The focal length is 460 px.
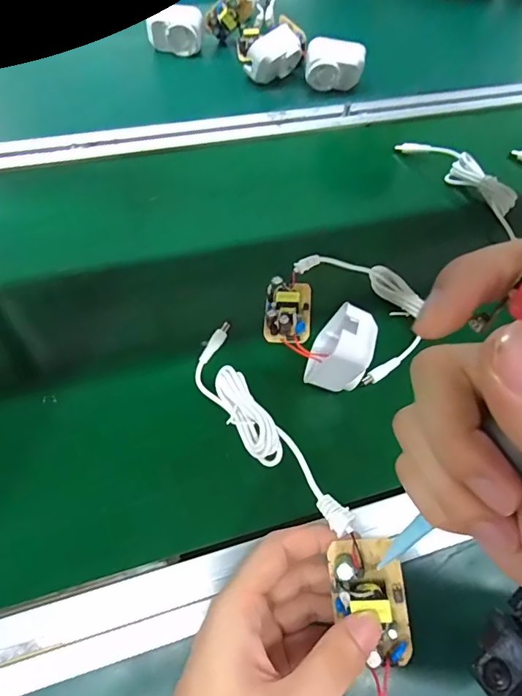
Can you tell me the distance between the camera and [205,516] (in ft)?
1.639

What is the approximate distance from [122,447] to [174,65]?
52.1 centimetres

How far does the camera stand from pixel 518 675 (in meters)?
0.178

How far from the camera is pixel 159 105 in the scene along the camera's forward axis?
668 mm

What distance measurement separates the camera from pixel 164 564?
0.961 ft

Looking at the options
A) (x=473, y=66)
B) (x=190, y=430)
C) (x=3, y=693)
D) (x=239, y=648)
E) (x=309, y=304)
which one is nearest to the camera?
(x=239, y=648)

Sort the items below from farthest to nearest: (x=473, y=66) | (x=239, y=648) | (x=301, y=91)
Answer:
(x=473, y=66) > (x=301, y=91) > (x=239, y=648)

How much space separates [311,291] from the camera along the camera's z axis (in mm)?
400

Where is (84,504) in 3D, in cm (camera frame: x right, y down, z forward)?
(-16.9, 15.0, 43.8)

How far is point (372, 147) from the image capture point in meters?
0.912

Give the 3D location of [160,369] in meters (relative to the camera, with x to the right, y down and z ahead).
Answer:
(-0.118, 0.025, 0.535)

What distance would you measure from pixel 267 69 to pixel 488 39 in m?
0.837

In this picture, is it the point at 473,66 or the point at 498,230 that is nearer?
the point at 498,230

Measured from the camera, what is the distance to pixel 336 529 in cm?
24.9

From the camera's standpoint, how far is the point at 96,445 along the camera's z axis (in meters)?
0.468

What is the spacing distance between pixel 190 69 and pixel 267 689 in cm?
70.4

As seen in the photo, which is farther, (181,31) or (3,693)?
(181,31)

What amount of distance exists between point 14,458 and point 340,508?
1.003 feet

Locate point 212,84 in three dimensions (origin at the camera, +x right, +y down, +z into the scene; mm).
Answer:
(-70, -377, 654)

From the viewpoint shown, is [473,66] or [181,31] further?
[473,66]

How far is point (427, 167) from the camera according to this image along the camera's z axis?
52.3cm

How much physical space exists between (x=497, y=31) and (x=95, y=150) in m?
1.045

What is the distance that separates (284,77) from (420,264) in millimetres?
313
